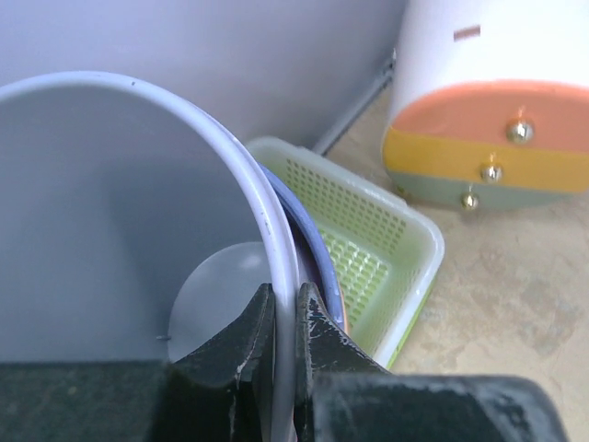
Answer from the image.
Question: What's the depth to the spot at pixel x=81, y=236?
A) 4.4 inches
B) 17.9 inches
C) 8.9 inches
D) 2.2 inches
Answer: C) 8.9 inches

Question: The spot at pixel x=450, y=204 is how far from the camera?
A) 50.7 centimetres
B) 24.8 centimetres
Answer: A) 50.7 centimetres

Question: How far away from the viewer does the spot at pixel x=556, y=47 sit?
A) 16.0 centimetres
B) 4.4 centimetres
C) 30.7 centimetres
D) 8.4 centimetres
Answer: C) 30.7 centimetres

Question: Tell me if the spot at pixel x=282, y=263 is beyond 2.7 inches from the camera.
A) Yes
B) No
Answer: A) Yes

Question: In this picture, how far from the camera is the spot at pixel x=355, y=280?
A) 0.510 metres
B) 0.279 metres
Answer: A) 0.510 metres

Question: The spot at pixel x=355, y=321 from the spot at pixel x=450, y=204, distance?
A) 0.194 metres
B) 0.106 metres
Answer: A) 0.194 metres

